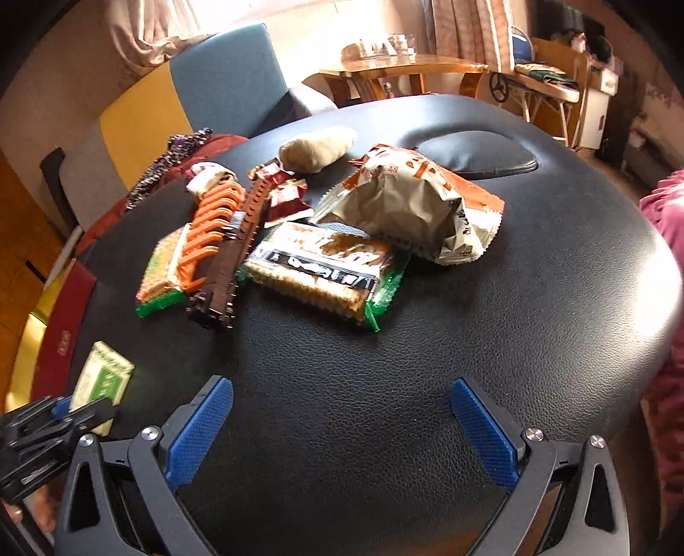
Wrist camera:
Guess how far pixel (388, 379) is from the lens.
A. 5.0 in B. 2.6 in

A.

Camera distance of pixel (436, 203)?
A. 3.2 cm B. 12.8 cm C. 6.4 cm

B.

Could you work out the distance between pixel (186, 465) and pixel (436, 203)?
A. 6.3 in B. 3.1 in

A.

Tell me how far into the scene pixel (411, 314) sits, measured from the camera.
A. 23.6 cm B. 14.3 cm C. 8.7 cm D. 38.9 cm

B.

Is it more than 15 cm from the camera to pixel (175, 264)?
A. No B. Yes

B.

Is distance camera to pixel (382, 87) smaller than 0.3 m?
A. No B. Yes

A.

